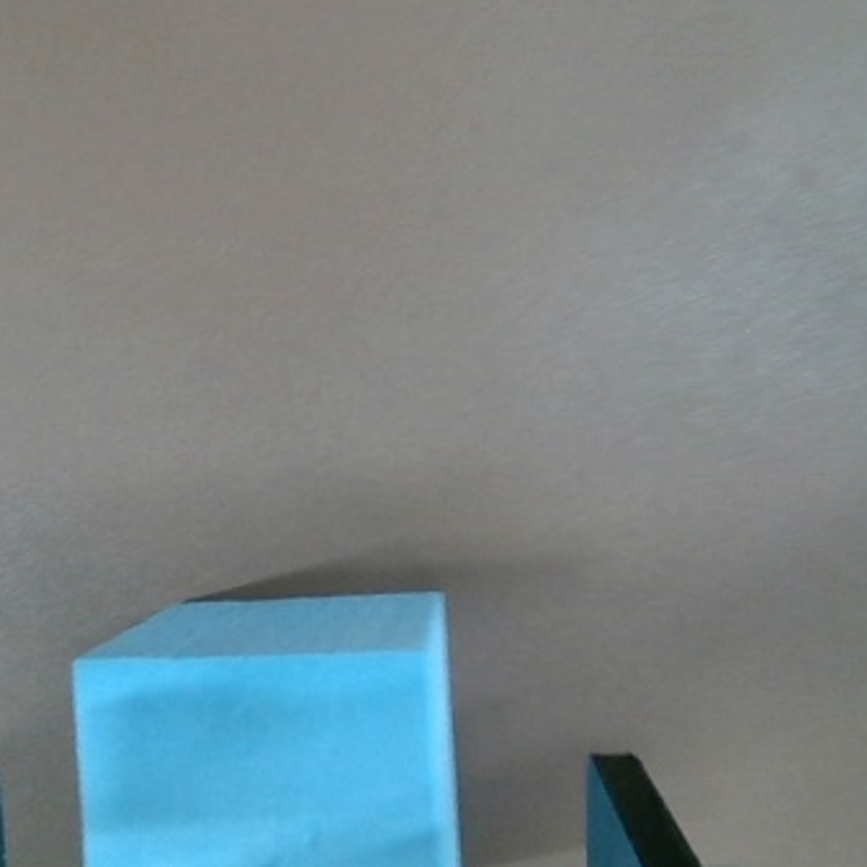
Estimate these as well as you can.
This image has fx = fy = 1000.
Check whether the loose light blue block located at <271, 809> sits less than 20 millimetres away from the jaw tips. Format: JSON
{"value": true}
